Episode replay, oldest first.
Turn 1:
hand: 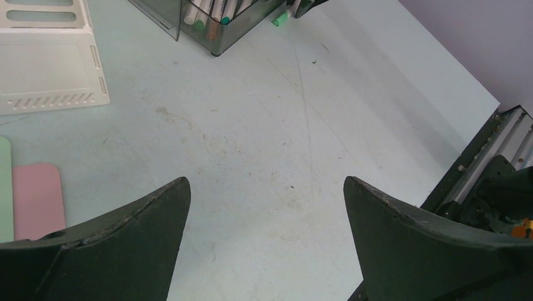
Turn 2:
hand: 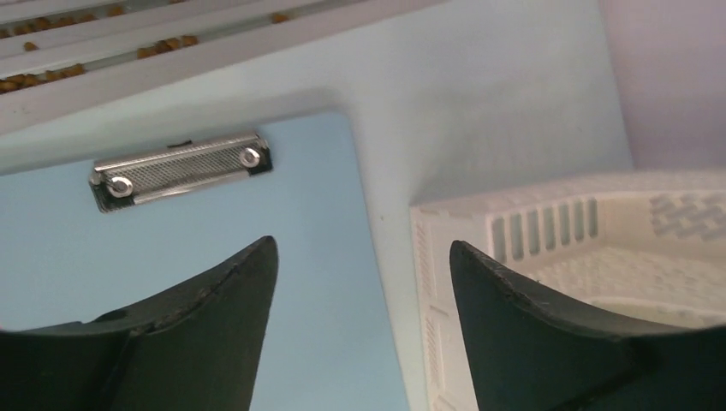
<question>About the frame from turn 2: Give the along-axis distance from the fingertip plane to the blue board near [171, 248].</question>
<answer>about 1.7 in</answer>
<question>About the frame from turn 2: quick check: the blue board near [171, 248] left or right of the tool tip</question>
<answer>left</answer>
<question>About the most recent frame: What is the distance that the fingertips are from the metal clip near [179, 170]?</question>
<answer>about 5.1 in</answer>
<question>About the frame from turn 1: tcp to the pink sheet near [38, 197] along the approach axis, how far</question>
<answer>about 1.0 in</answer>
